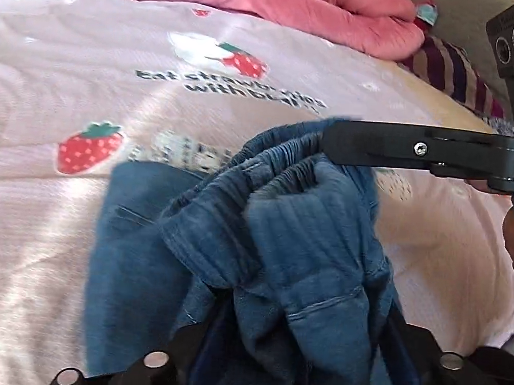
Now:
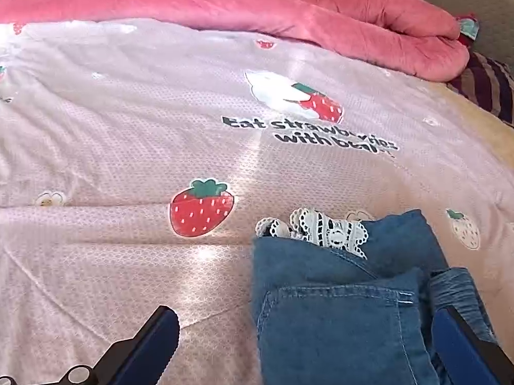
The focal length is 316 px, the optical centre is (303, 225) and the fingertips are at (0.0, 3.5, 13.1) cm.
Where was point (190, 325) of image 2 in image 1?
[46, 258]
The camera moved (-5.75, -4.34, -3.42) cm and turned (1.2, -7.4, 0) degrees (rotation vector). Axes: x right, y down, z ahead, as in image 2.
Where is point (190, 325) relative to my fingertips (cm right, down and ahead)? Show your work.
Match in image 1: (46, 258)
Lens distortion: too large to triangulate
Estimated depth ≈ 19.1 cm
Right of the camera ≈ -7.4 cm
Down from the camera ≈ 6.6 cm
Offset = (right, down, depth) - fingertips = (-7.4, 6.6, 19.1) - (0.0, 3.5, 13.1) = (-7.4, 3.1, 6.0) cm
Between the fingers? no
